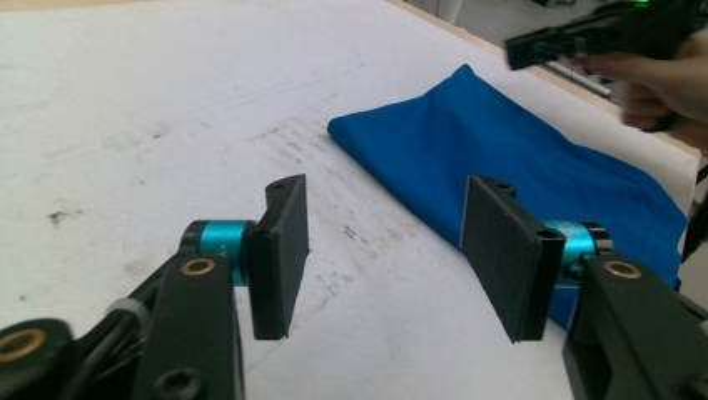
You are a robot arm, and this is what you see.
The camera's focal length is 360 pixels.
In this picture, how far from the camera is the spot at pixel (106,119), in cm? 23.3 cm
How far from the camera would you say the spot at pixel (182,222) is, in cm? 18.6 cm
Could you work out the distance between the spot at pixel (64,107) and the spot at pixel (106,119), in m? 0.028 m
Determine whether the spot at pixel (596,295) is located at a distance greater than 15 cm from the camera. nope
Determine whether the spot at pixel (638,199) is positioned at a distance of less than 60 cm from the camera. yep
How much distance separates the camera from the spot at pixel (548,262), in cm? 7.4 cm
